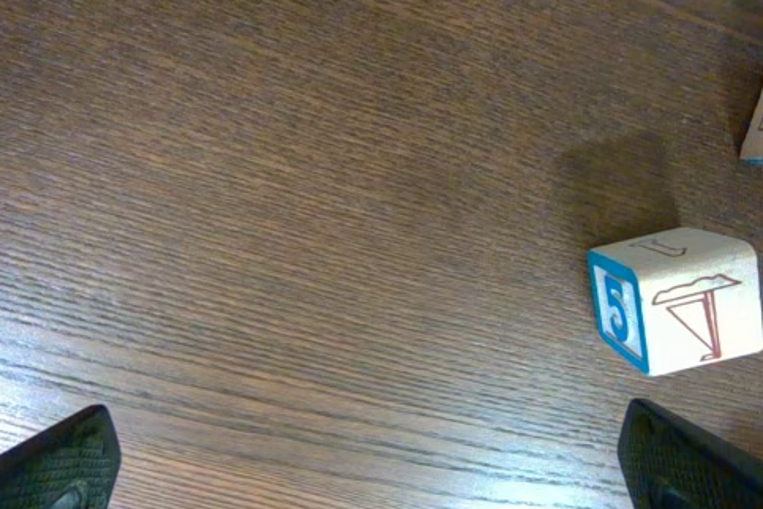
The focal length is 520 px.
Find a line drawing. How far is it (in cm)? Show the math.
Position in the image: (695, 293)
Opposite edges: (652, 302), (716, 318)
Span in the image = √((716 - 652)² + (318 - 302)²) = 66 px
Actual span ≈ 1.8 cm
Depth = focal length · actual span / span in the image = 520 · 1.8 / 66 = 14.2 cm
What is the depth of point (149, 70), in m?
0.145
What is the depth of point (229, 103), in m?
0.147
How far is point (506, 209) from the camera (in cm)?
15.5
